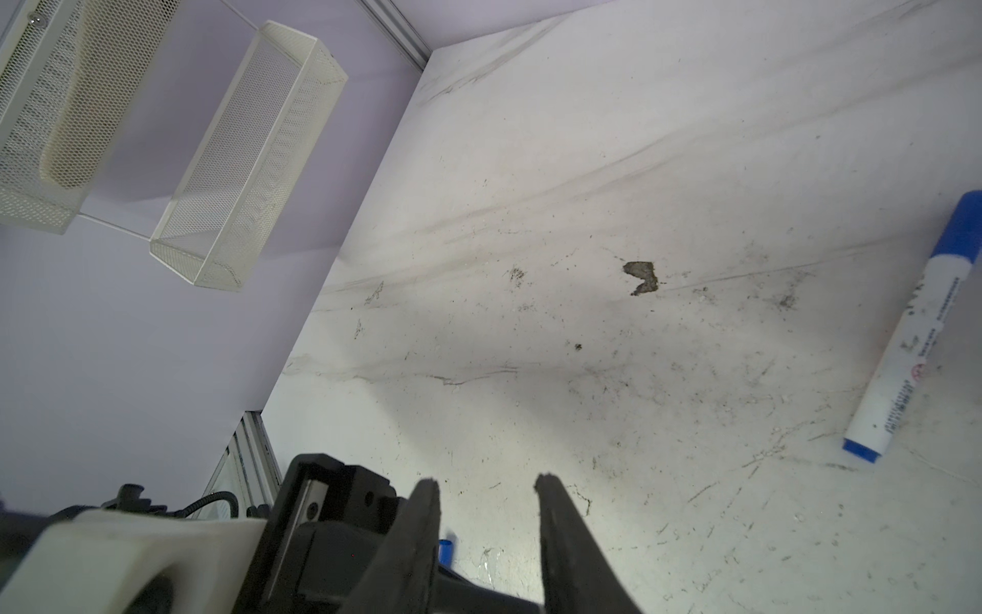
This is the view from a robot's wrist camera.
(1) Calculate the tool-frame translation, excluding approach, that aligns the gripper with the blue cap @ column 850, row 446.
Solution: 18.5 cm to the right, 5.2 cm down
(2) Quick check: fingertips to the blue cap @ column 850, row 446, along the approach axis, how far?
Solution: Roughly 5.9 cm
